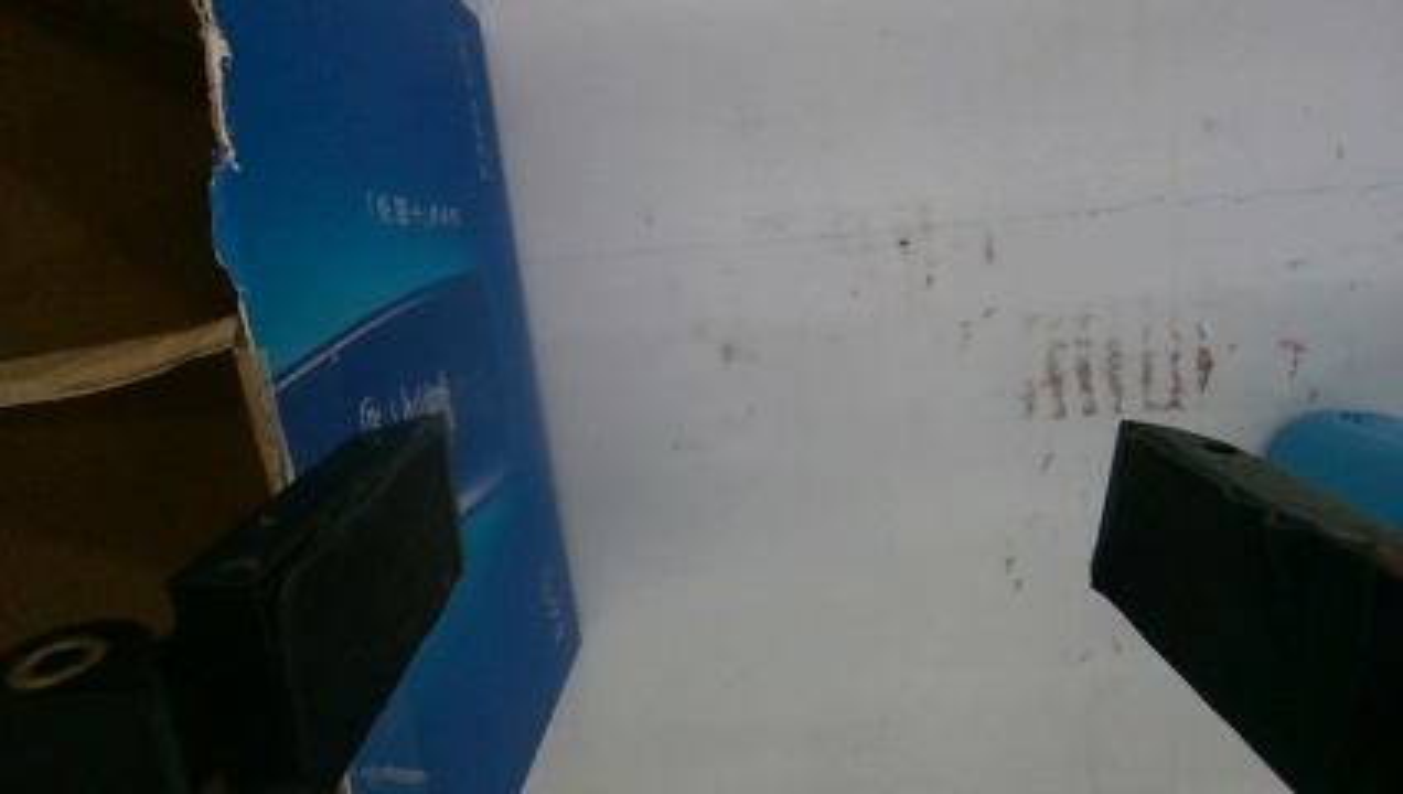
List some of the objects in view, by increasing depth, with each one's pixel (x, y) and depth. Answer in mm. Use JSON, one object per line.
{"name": "blue cardboard box", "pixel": [362, 206], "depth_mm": 154}
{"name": "blue plastic object", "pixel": [1358, 458], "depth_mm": 242}

